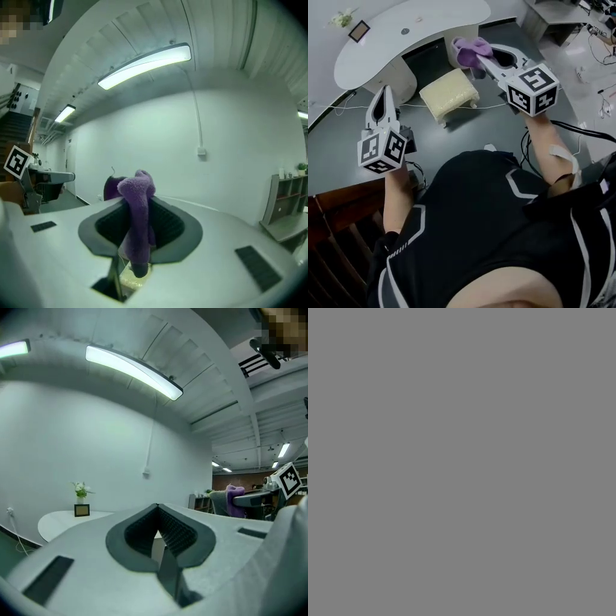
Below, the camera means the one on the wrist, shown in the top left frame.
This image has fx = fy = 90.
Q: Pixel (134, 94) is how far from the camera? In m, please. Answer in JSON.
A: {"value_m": 1.40}
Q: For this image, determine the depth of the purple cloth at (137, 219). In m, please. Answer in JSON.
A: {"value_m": 0.08}
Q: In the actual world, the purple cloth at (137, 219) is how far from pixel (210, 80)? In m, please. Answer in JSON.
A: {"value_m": 1.60}
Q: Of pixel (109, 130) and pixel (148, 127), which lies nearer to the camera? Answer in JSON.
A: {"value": "pixel (148, 127)"}
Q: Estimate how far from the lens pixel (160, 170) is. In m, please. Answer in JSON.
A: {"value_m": 1.18}
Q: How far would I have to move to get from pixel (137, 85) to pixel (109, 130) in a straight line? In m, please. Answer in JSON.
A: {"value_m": 1.00}
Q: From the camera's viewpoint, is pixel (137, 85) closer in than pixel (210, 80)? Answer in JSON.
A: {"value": false}
